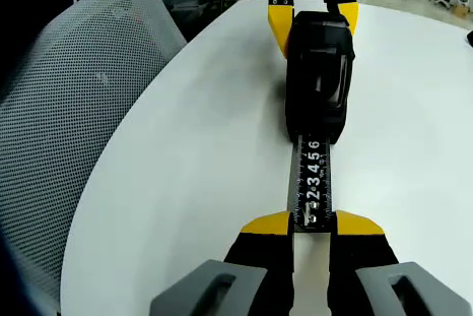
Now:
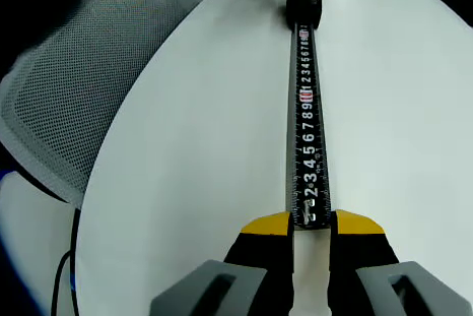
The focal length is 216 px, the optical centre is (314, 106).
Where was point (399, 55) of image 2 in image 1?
[451, 192]
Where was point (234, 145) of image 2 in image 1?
out of view
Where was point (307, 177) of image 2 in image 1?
moved
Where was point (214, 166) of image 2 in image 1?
out of view
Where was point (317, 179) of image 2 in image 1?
moved
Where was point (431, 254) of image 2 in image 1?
out of view
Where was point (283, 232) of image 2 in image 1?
on the gripper
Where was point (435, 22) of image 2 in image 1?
out of view
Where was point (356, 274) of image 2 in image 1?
on the gripper
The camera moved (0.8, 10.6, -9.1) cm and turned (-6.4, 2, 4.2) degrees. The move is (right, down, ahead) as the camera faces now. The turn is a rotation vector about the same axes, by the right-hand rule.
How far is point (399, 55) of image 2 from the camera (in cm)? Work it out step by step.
Same point in image 1: (451, 192)
Lens distortion: too large to triangulate
Depth by eye: about 24.0 cm
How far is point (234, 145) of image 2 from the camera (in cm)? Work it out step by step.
Same point in image 1: out of view, so can't triangulate
Depth by eye: about 15.9 cm
